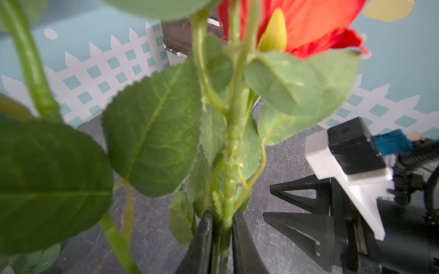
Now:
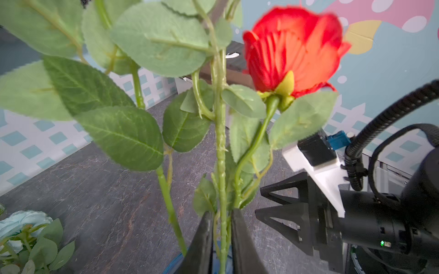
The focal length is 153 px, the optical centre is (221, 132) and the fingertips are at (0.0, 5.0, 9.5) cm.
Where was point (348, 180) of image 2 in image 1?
[394, 193]
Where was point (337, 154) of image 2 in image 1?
[387, 161]
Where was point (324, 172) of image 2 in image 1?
[362, 184]
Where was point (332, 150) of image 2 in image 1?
[381, 157]
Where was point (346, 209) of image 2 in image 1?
[387, 231]
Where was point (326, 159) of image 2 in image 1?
[370, 168]
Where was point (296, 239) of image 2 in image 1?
[312, 253]
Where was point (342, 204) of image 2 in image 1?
[381, 224]
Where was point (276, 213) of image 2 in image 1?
[290, 222]
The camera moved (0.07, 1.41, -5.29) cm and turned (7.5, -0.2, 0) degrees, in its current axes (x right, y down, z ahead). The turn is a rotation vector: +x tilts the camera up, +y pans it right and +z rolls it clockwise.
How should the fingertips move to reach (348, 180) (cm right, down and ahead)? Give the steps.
Match in image 1: (394, 193)
Lens distortion: small
With the camera's turn undone = (394, 193) rotated by (-7.5, 0.2, 0) degrees = (406, 218)
Disparity in x = 406 - 348 = 58 px
Pixels from centre = 406 - 221 = 185 px
Depth = (focal length × move right - pixels from centre × move ahead) / disparity = (153 × 0.07 - 185 × (-5.29)) / 58 = (10.71 - (-978.65)) / 58 = 989.36 / 58 = 17.1 cm
Right of the camera ≈ 14.2 cm
Down from the camera ≈ 5.0 cm
Offset = (right, down, depth) - fingertips = (14.2, 5.0, 17.1) - (0.0, 5.0, 9.5) = (14.2, 0.0, 7.6) cm
Would closing now pinch that exact spot? no
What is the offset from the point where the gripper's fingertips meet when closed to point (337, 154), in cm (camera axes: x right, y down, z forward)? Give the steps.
Match in image 1: (387, 161)
Lens distortion: small
With the camera's turn undone = (387, 161) rotated by (-7.5, 0.2, 0) degrees = (394, 183)
Disparity in x = 394 - 337 = 57 px
Pixels from centre = 394 - 221 = 173 px
Depth = (focal length × move right - pixels from centre × move ahead) / disparity = (153 × 0.07 - 173 × (-5.29)) / 57 = (10.71 - (-915.17)) / 57 = 925.88 / 57 = 16.2 cm
Right of the camera ≈ 12.2 cm
Down from the camera ≈ 2.1 cm
Offset = (right, down, depth) - fingertips = (12.2, 2.1, 16.2) - (0.0, 5.0, 9.5) = (12.2, -2.9, 6.7) cm
Would closing now pinch that exact spot? no
